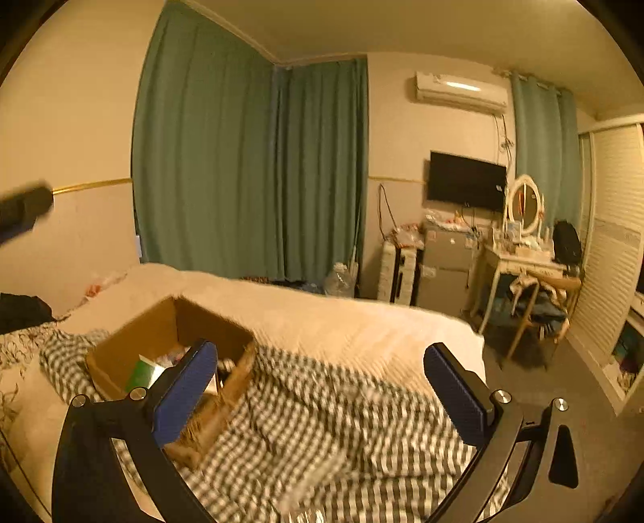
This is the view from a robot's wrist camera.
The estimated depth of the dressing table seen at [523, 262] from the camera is 56.7 in.
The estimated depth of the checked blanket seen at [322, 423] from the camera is 16.6 in.
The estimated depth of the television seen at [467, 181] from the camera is 69.8 in.
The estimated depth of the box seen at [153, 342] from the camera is 17.0 in.
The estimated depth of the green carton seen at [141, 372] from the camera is 11.9 in.
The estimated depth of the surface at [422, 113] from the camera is 69.3 in.
